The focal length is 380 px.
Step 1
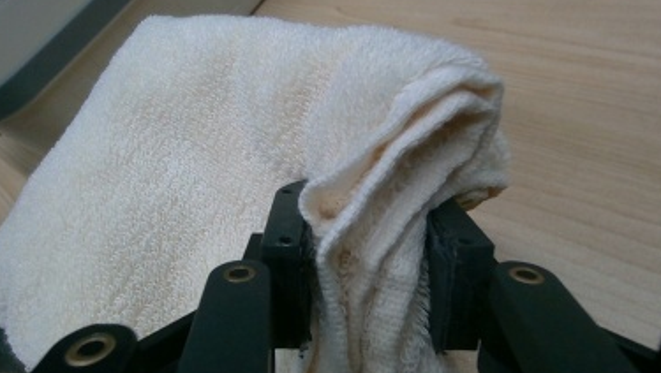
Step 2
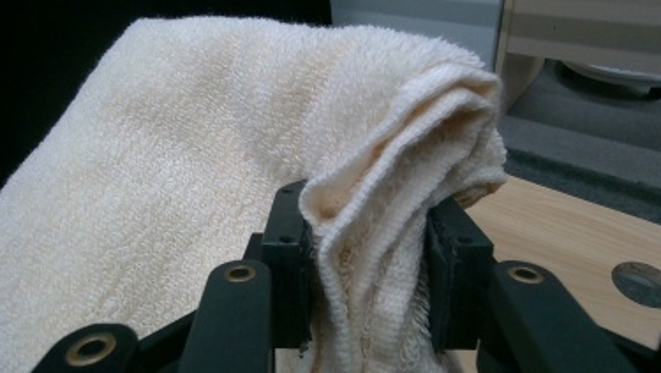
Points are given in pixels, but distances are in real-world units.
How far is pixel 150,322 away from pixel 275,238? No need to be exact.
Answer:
0.05 meters
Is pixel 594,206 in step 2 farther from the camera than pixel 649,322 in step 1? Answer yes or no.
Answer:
yes
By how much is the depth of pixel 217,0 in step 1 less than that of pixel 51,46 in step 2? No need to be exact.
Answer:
0.54 meters
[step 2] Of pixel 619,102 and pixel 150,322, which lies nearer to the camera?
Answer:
pixel 150,322
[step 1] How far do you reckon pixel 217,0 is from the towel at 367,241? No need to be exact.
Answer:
0.27 meters
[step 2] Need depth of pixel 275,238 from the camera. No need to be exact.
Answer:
0.07 meters
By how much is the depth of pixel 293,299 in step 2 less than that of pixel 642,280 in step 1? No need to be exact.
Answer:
0.06 meters
